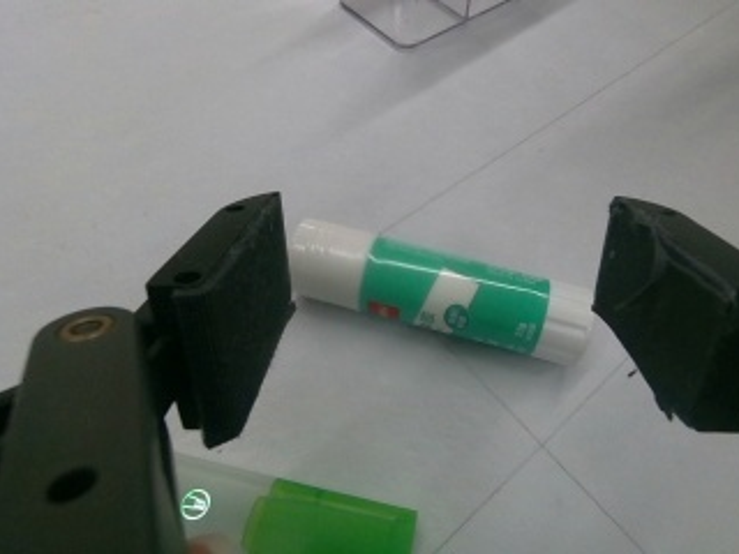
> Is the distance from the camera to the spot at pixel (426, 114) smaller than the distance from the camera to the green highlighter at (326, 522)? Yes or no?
No
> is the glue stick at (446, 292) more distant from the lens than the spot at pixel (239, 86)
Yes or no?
No
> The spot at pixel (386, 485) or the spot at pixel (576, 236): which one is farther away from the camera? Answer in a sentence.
Depth comparison of the spot at pixel (386, 485) and the spot at pixel (576, 236): the farther is the spot at pixel (576, 236).
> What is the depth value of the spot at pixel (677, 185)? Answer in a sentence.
The camera is separated from the spot at pixel (677, 185) by 199 mm.
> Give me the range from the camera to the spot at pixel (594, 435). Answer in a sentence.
The camera is separated from the spot at pixel (594, 435) by 148 mm.
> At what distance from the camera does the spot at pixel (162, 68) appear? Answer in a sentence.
The spot at pixel (162, 68) appears at a camera distance of 244 mm.
